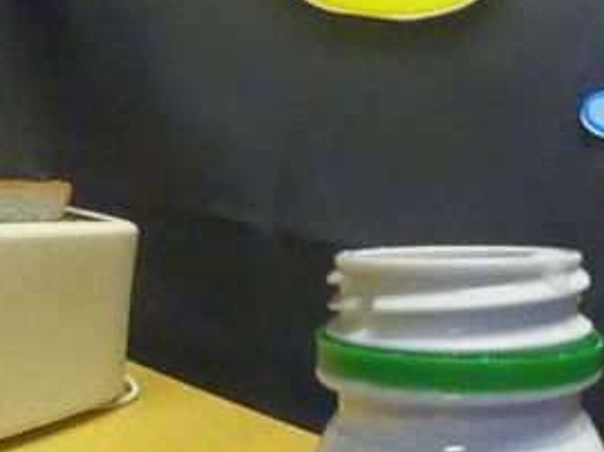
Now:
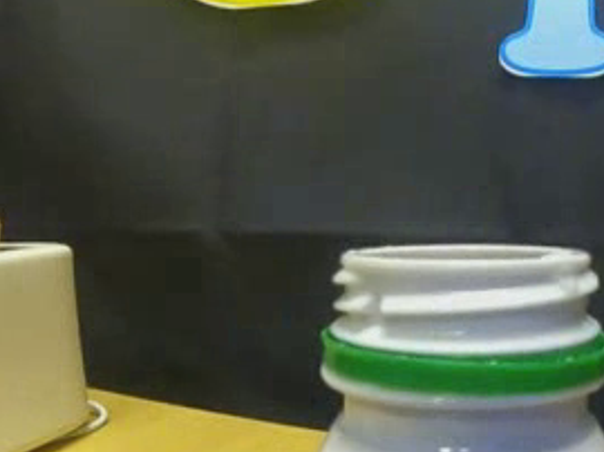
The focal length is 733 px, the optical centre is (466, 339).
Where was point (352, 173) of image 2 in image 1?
[414, 197]
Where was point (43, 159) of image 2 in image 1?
[114, 124]
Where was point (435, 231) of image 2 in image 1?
hidden
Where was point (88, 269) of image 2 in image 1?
[149, 249]
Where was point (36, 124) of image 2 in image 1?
[114, 88]
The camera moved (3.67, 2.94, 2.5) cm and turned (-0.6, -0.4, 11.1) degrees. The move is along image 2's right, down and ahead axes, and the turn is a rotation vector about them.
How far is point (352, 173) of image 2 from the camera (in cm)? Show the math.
In image 1: (414, 197)
Lens distortion: too large to triangulate
Depth by eye ≈ 68.5 cm
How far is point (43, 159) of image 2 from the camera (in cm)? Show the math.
In image 1: (114, 124)
Lens distortion: too large to triangulate
Depth by eye ≈ 73.9 cm
